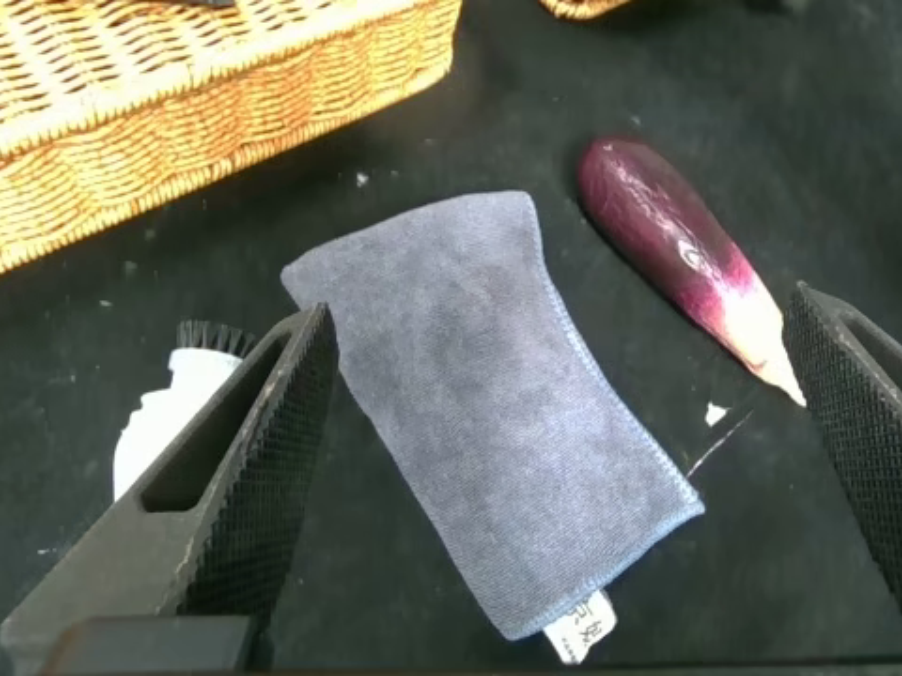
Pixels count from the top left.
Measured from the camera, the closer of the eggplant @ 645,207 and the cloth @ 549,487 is the cloth.
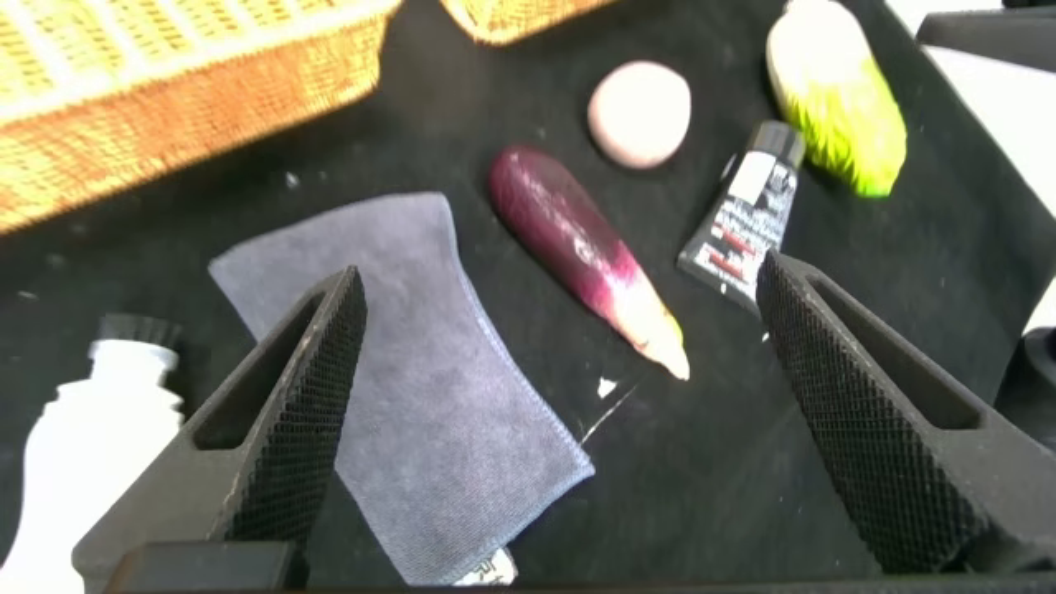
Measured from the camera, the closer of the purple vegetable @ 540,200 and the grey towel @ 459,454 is the grey towel.
